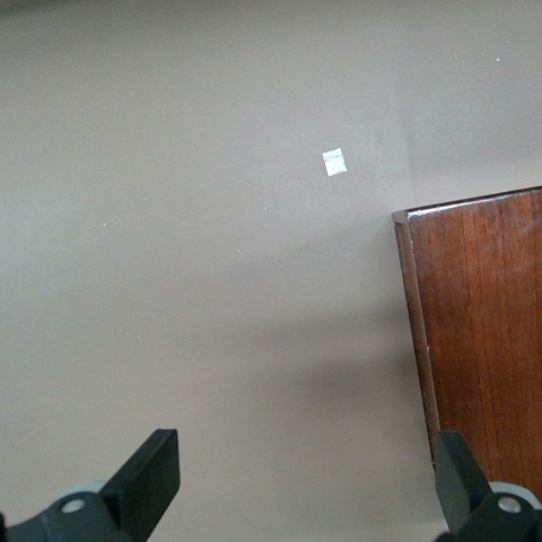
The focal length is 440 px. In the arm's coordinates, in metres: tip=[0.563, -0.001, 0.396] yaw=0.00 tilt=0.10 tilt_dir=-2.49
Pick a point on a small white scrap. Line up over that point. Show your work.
Small white scrap: pixel (335, 164)
Spot straight below the gripper: (352, 278)
Offset right in the image ~ -0.017 m
Offset up in the image ~ 0.142 m
Image right, in the arm's axes = (cos(yaw), sin(yaw)) = (cos(0.00), sin(0.00)) = (1.000, 0.000)
Image up, in the arm's axes = (-sin(yaw), cos(yaw)) = (0.000, 1.000)
Move = offset right * image right + offset up * image up = -0.017 * (1.000, 0.000) + 0.142 * (0.000, 1.000) = (-0.017, 0.142) m
Goal = tip + move = (0.563, -0.001) + (-0.017, 0.142) = (0.546, 0.141) m
Distance to move = sqrt((-0.017)**2 + 0.142**2) = 0.143 m
Lined up before moving (within 0.02 m)? 0.143 >= 0.02, so no
